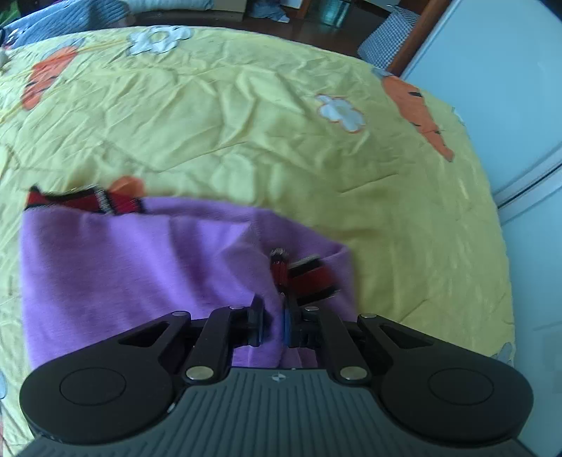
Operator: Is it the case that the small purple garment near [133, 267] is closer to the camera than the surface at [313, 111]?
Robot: Yes.
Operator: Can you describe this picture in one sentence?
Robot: A black two-fingered gripper is over a purple garment with dark red and black trim, lying on a pale yellow-green cloth with a floral pattern.
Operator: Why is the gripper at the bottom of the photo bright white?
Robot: It isn't white; it's black.
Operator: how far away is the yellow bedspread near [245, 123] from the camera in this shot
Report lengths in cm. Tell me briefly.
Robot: It's 24.9 cm away.
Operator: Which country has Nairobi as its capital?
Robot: Kenya
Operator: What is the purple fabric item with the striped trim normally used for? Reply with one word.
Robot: Wearing
